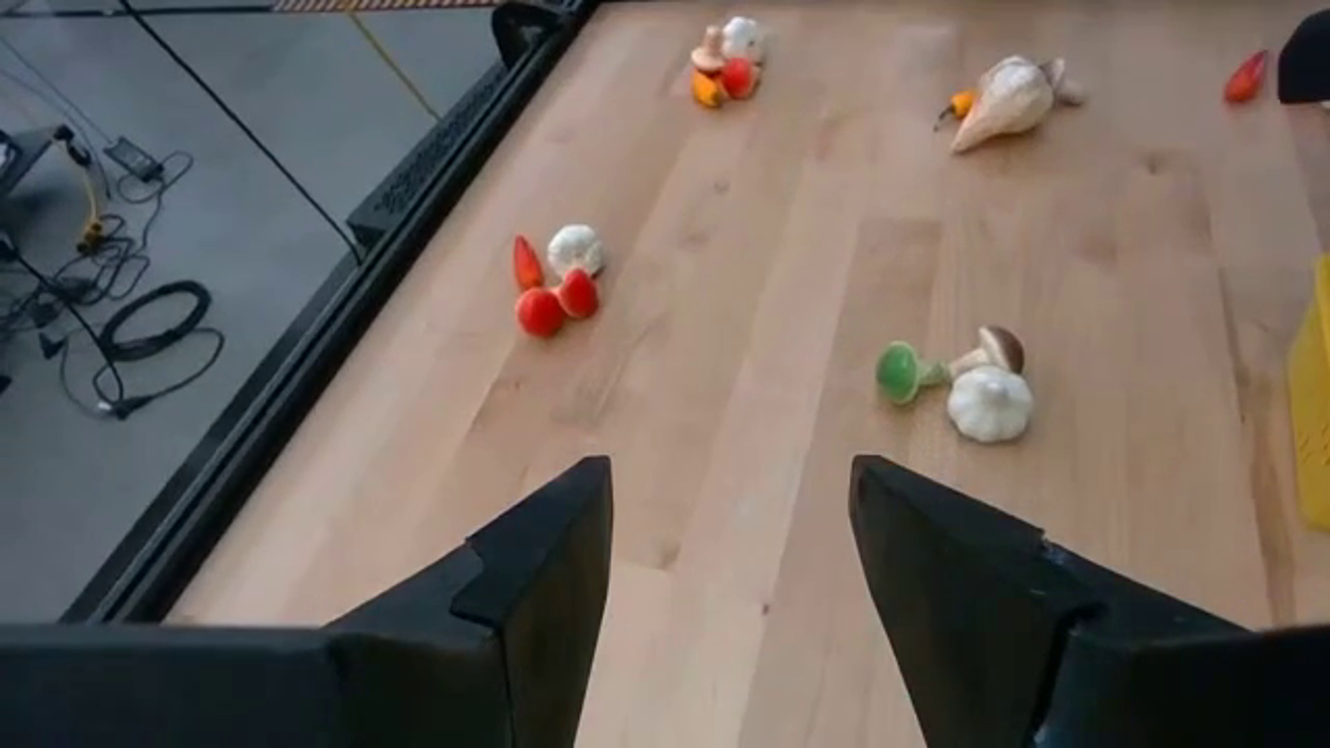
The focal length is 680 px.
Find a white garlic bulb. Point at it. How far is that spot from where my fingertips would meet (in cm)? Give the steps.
Where the fingertips would meet: at (733, 498), depth: about 11.0 cm
White garlic bulb: at (990, 402), depth: about 30.8 cm
Ahead = object depth - fingertip depth = 30.8 - 11.0 = 19.8 cm
Right of the fingertips: about 13.7 cm
Down from the fingertips: about -0.9 cm
Total distance = sqrt(ahead^2 + right^2 + down^2) = sqrt(19.8^2 + 13.7^2 + (-0.9)^2) = 24.1 cm
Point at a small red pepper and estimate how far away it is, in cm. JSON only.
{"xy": [1243, 84], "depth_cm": 42.2}
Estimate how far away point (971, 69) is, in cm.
49.7
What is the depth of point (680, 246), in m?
0.443
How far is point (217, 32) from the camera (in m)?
3.340
